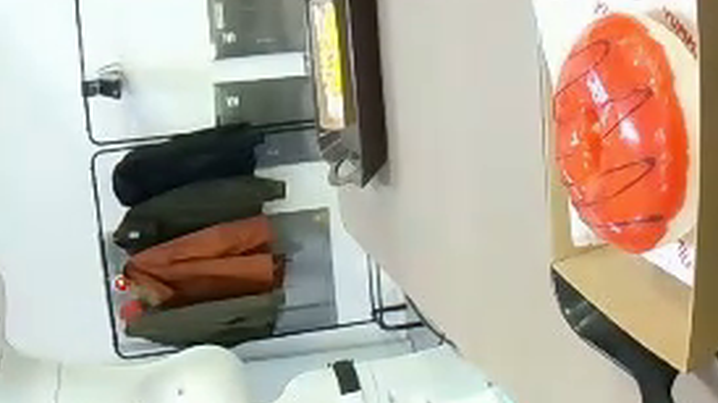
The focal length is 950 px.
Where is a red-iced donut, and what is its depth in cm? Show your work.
Location: (622, 129)
Edge pixels: (622, 14), (622, 247)
Apparent size = 247 - 14 = 233 px
Real size ≈ 9.0 cm
Distance = focal length * real size / apparent size = 950 * 9.0 / 233 = 36.7 cm
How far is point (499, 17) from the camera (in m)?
0.580
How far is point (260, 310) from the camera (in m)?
4.350
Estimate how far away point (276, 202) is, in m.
4.461
